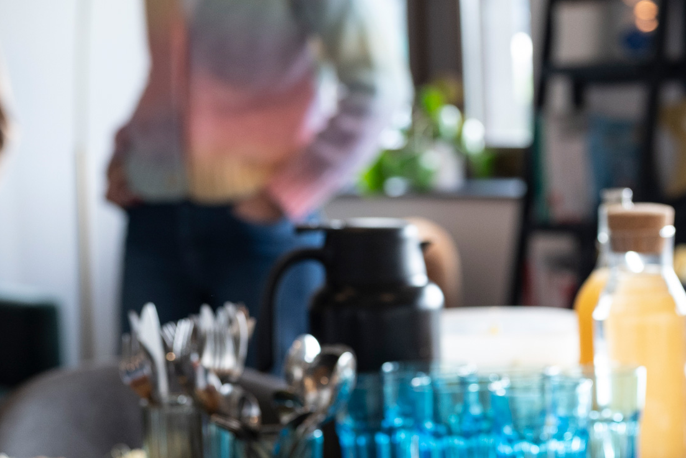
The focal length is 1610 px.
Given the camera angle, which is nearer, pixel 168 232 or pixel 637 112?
pixel 168 232

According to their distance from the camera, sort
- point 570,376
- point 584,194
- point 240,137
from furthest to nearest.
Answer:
point 584,194 > point 240,137 > point 570,376

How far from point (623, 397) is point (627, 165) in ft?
10.4

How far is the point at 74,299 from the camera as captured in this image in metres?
5.59

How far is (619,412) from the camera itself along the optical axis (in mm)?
1275

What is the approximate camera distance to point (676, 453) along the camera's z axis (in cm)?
141

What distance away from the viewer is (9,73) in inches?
211

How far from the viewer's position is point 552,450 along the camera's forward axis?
4.22ft

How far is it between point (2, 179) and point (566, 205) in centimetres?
197

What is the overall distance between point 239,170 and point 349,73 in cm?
23

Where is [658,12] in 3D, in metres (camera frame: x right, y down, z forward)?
(0.81, -0.56, 4.19)

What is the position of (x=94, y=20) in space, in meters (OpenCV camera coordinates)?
(-0.87, -0.73, 5.62)

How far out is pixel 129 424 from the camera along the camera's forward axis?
6.57ft

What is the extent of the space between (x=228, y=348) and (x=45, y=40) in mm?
4376

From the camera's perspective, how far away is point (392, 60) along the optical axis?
2.51 meters

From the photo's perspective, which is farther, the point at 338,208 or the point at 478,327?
the point at 338,208

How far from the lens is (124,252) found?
264cm

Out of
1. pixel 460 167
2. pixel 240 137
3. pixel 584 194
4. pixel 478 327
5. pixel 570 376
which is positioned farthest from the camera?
pixel 460 167

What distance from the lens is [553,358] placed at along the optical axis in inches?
64.0

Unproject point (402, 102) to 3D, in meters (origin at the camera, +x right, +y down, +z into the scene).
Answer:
(0.10, -0.20, 2.61)

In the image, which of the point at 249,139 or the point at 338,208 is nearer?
the point at 249,139

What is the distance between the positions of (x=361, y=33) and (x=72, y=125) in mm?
3225

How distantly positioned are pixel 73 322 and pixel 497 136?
1.61m
